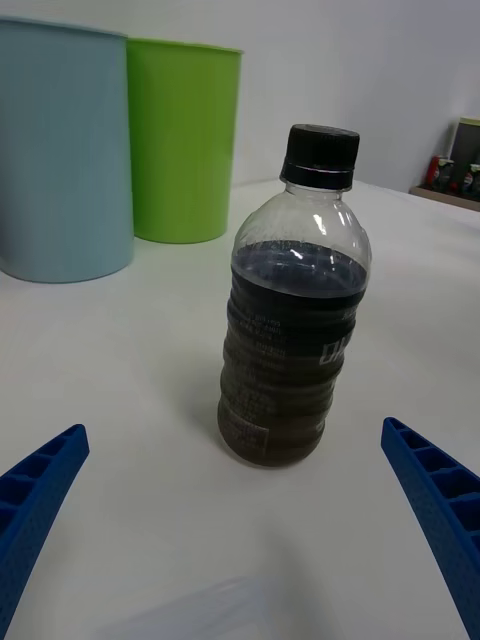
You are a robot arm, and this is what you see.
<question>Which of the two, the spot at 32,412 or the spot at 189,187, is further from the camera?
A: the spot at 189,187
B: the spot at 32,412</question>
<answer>A</answer>
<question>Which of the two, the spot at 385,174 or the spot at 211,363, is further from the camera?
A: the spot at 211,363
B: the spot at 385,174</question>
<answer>B</answer>
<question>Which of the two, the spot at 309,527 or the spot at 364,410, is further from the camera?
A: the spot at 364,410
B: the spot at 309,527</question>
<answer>A</answer>
